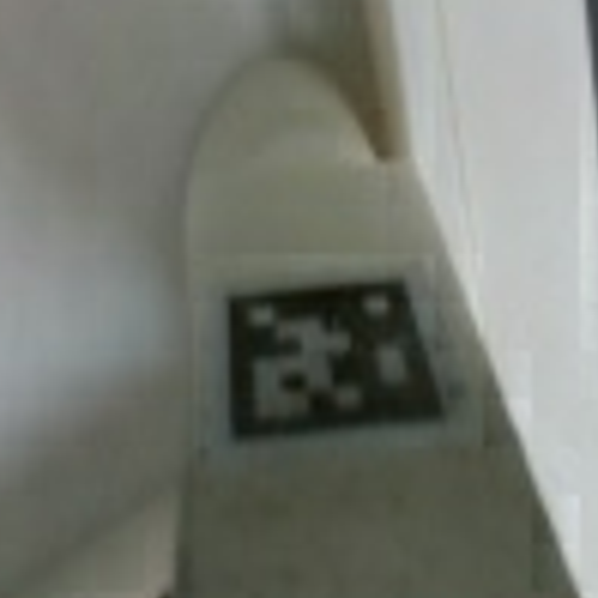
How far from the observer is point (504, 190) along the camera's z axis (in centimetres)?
14.0

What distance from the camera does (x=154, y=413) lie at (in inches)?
6.59

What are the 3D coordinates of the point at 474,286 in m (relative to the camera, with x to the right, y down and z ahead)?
(0.026, -0.001, 0.143)

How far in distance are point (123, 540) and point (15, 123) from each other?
0.044m

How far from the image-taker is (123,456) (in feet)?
0.552

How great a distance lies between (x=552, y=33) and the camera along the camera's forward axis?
13.5 cm

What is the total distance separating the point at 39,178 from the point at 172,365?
0.095 ft

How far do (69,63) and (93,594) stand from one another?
4.9 cm

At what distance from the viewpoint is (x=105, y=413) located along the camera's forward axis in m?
0.166

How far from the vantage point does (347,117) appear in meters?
0.151

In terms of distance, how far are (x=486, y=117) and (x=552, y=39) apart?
0.44 inches

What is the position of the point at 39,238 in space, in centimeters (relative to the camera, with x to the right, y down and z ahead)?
(-4.3, -0.6, 15.8)

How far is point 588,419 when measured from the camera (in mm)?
151

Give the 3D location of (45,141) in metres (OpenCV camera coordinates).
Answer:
(-0.041, -0.014, 0.155)

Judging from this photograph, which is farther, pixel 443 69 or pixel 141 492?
pixel 141 492

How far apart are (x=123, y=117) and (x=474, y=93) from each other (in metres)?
0.058

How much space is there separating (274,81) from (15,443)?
57mm

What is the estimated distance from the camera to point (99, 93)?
0.155 meters

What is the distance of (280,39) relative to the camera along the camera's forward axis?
15.7 centimetres

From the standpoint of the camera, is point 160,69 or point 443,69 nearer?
point 443,69

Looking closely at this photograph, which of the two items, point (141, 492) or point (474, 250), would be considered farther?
point (141, 492)
